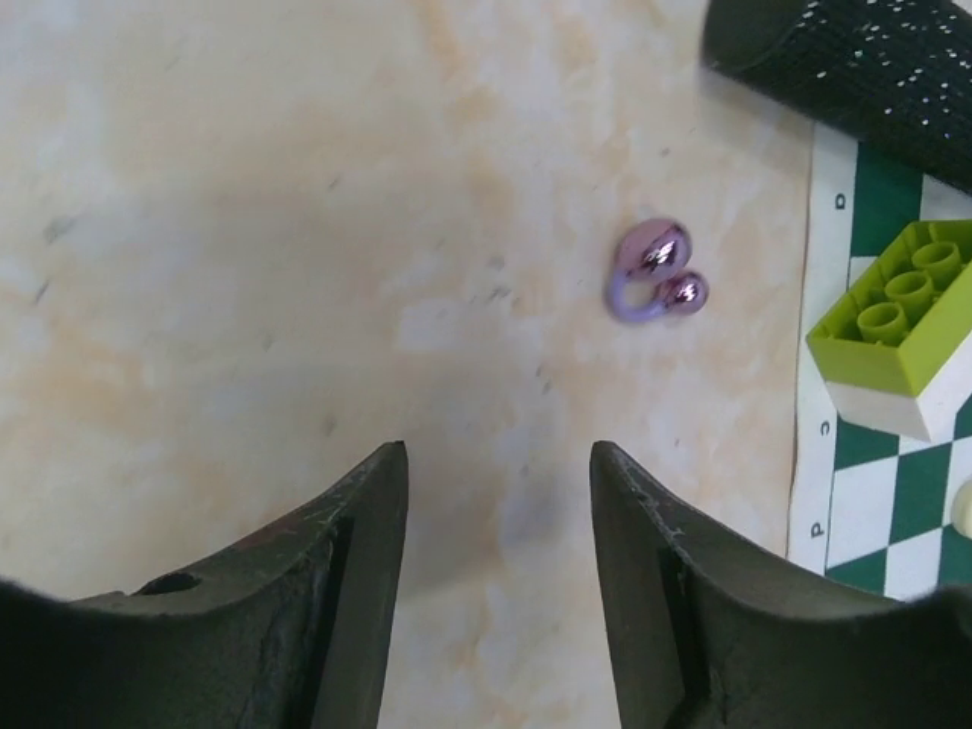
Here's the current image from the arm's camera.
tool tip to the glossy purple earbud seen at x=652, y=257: 2.5 in
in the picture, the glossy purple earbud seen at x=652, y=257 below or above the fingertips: above
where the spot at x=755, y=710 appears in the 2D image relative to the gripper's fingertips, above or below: below
